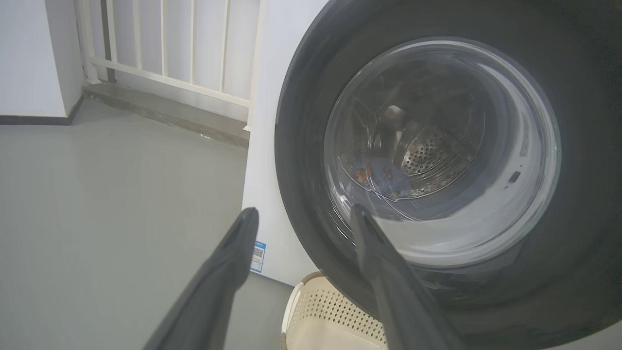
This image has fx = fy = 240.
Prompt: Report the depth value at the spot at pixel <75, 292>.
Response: 51.1cm.

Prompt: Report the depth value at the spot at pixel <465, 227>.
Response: 47.2cm.

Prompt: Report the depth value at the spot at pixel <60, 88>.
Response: 100.8cm.

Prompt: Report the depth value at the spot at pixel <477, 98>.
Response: 37.2cm.

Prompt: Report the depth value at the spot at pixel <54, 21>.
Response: 94.0cm.

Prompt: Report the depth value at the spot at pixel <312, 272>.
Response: 59.1cm.

